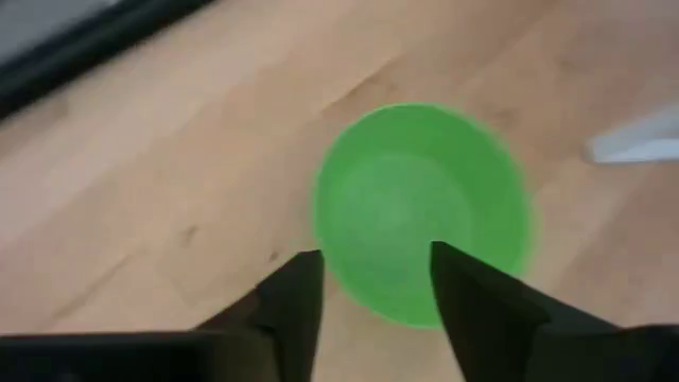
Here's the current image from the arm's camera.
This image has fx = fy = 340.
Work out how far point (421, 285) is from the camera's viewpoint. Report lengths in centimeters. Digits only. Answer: 21.0
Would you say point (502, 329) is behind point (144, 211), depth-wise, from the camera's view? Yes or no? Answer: no
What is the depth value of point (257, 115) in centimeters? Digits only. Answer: 23.1
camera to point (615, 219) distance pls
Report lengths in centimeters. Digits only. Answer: 24.3
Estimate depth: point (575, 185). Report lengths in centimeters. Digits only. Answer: 24.6
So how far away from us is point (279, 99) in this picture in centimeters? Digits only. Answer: 23.6
